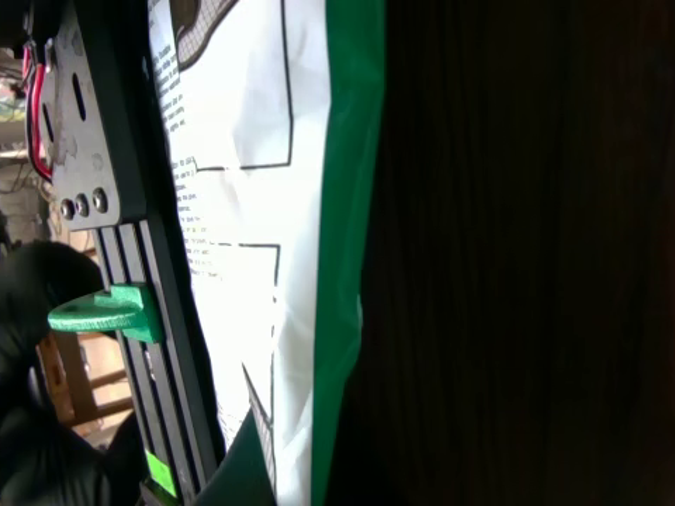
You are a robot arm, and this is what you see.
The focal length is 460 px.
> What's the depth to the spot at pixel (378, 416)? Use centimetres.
about 11.9 cm
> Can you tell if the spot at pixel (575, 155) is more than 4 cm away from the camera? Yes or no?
yes
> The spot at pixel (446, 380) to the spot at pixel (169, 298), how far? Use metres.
about 0.097 m
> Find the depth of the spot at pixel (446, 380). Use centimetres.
about 10.4 cm
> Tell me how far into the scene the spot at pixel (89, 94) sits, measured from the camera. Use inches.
about 5.3 in
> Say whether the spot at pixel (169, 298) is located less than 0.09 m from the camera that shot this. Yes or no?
no
